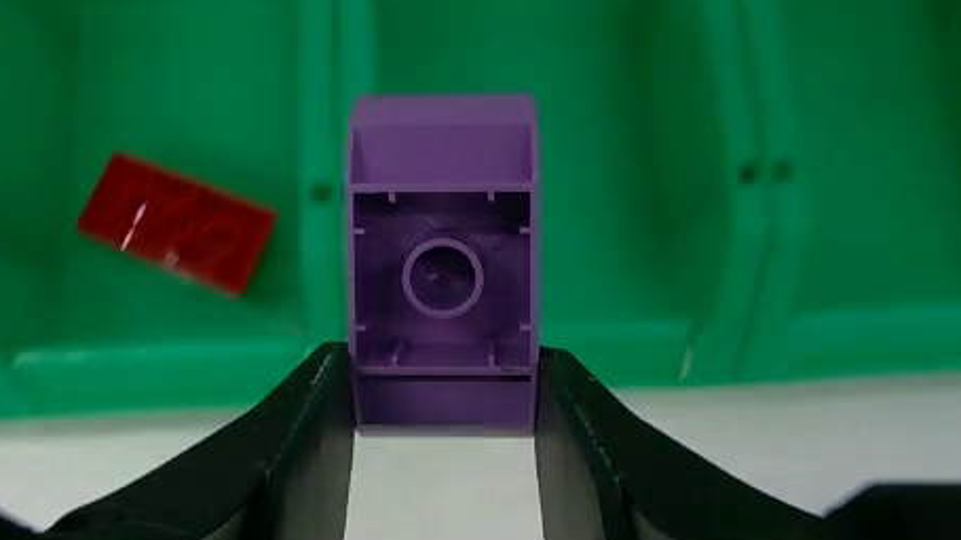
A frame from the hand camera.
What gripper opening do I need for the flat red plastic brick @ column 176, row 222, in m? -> 0.032 m
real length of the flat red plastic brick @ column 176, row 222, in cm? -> 6.2 cm
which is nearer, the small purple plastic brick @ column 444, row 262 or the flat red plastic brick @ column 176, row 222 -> The small purple plastic brick
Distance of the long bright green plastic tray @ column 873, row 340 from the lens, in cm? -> 26.2 cm
